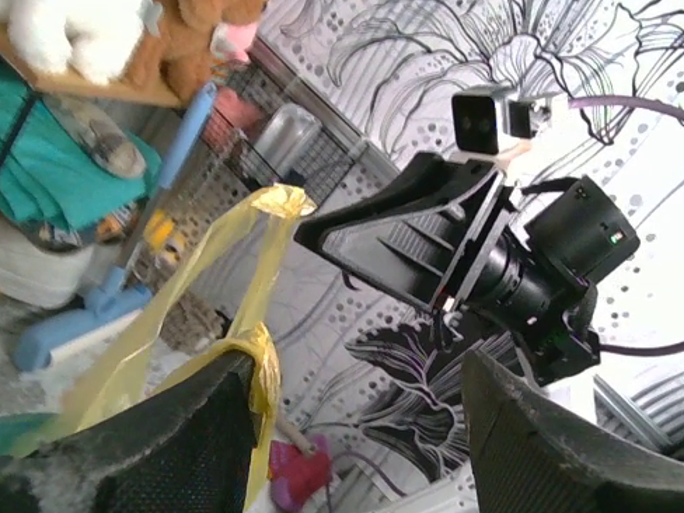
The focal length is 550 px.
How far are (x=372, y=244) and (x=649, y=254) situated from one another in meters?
0.660

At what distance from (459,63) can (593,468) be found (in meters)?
0.854

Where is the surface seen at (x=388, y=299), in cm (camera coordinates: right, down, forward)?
(8.2, 7.5, 94.6)

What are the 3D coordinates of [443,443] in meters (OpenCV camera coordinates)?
(0.180, 0.331, 0.936)

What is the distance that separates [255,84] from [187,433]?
948 millimetres

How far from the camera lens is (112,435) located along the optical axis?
3.19 inches

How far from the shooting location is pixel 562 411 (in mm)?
95

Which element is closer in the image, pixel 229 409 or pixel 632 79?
pixel 229 409

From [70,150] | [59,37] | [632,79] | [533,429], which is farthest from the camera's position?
[632,79]

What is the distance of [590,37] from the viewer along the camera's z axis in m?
0.765

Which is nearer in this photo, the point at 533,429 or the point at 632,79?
the point at 533,429

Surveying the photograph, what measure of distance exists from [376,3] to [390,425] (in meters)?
0.713

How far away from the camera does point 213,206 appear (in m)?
1.070

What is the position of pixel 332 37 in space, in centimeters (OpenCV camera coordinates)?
(-1.4, -36.0, 92.4)

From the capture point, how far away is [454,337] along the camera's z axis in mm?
903

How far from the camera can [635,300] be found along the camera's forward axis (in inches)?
30.53

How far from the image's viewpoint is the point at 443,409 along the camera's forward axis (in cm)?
92.8

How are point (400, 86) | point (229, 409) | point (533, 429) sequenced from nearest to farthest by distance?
1. point (533, 429)
2. point (229, 409)
3. point (400, 86)

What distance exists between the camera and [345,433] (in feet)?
3.327

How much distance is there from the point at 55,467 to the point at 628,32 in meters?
0.870

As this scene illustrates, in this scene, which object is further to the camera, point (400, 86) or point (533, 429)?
point (400, 86)

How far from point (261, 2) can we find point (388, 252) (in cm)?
55.1

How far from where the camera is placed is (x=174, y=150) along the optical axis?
74.3 cm
